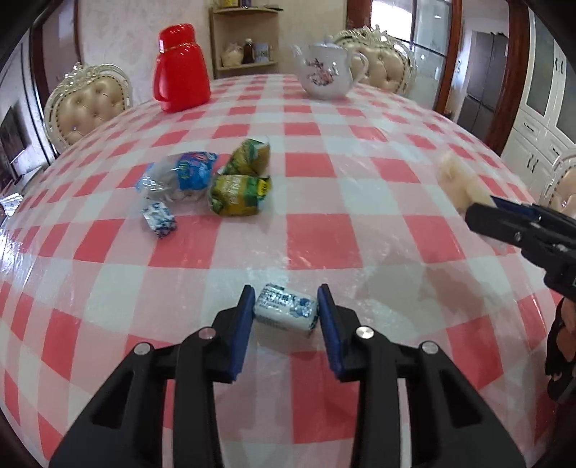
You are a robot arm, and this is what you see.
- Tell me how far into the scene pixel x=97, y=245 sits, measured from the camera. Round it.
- 16 cm, roughly.
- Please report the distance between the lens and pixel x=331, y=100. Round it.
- Roughly 45 cm.
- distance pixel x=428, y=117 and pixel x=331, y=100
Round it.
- Roughly 29 cm in a straight line.
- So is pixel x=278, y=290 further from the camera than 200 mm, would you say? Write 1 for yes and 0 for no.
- 0
